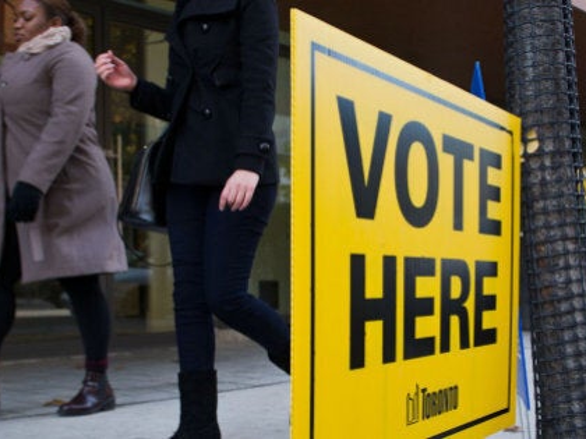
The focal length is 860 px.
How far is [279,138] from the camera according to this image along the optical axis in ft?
27.0

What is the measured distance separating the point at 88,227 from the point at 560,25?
2.12 meters

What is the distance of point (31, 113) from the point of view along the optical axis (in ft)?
12.0

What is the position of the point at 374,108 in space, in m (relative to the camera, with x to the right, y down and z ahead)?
(0.19, -0.26, 2.00)

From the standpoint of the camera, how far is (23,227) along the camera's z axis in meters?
3.59

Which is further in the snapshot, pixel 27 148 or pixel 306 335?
pixel 27 148

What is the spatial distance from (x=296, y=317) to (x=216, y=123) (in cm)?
115

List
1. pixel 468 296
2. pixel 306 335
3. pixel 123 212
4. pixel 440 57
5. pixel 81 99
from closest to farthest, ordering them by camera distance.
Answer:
pixel 306 335 < pixel 468 296 < pixel 123 212 < pixel 81 99 < pixel 440 57

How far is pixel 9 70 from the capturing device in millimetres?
3714

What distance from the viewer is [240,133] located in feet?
8.37

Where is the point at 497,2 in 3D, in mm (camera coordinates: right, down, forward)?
(1689, -1802, 7175)

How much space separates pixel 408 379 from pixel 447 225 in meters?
0.47

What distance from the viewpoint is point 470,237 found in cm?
252

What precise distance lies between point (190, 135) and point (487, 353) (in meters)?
1.15

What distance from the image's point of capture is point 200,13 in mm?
2738

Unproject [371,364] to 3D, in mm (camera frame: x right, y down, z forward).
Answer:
(178, 328, 1948)

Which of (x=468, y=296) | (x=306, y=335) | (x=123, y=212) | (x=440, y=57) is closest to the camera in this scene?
(x=306, y=335)

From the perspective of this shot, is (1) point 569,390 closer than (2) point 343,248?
No

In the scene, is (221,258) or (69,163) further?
(69,163)

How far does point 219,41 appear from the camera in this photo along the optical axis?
2709 millimetres

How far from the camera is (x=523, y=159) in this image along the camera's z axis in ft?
8.84

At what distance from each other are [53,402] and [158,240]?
3.38 m

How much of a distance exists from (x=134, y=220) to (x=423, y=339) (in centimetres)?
119
